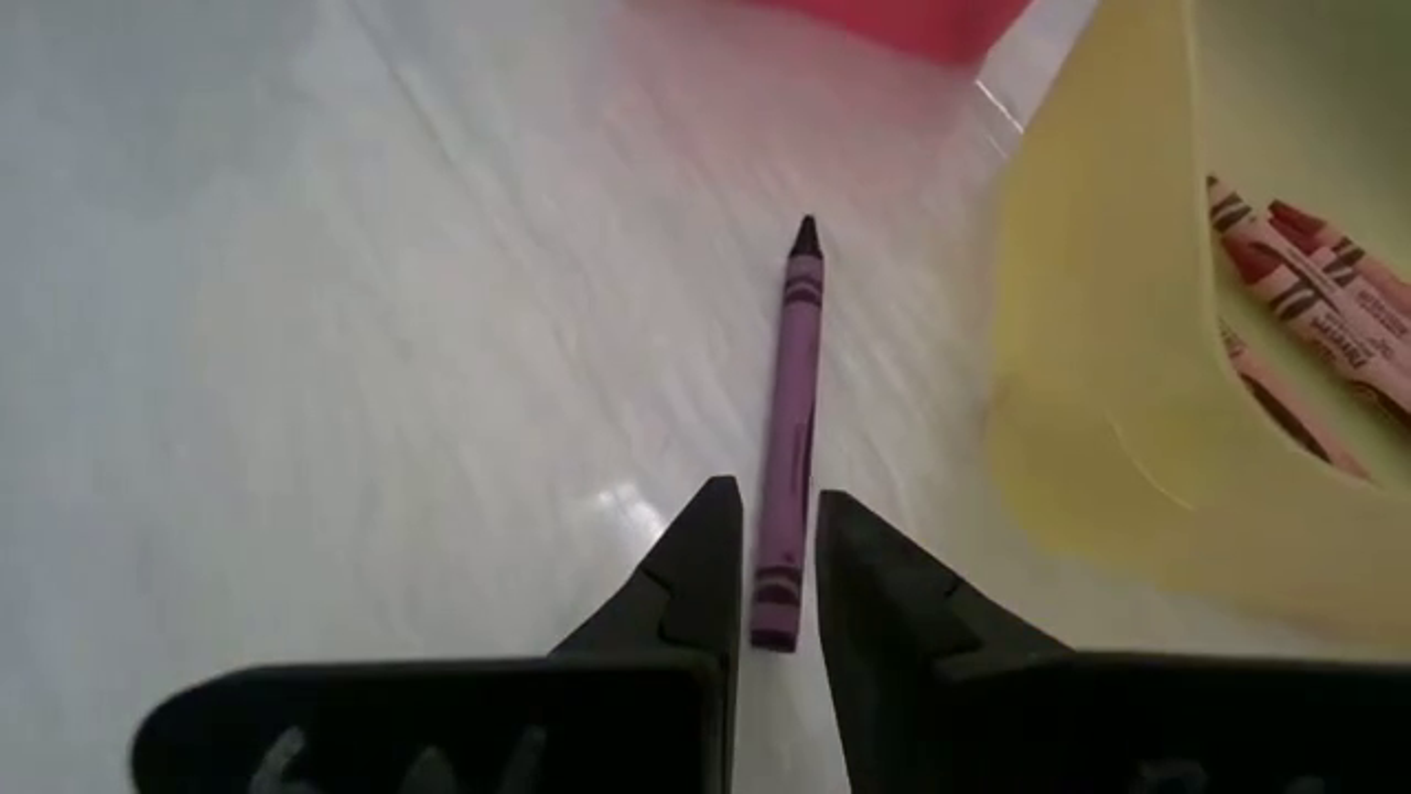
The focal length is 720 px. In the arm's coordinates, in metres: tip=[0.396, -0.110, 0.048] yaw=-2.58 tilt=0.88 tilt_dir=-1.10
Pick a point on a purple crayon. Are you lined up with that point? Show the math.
Purple crayon: at (785, 420)
Spot straight below the gripper: (757, 559)
Error right in the picture ≈ 0.005 m
Error up in the picture ≈ 0.027 m
Picture right, in the arm's axes = (cos(yaw), sin(yaw)) = (cos(-2.58), sin(-2.58)) = (-0.846, -0.533)
Picture up, in the arm's axes = (-sin(yaw), cos(yaw)) = (0.533, -0.846)
Move = error right × picture right + error up × picture up = 0.005 × (-0.846, -0.533) + 0.027 × (0.533, -0.846) = (0.010, -0.026) m
Target = tip + move = (0.396, -0.110) + (0.010, -0.026) = (0.406, -0.136) m
Length of the move = √(0.010² + (-0.026)²) = 0.028 m
Lined up (within 0.02 m)? 0.028 ≥ 0.02, so no
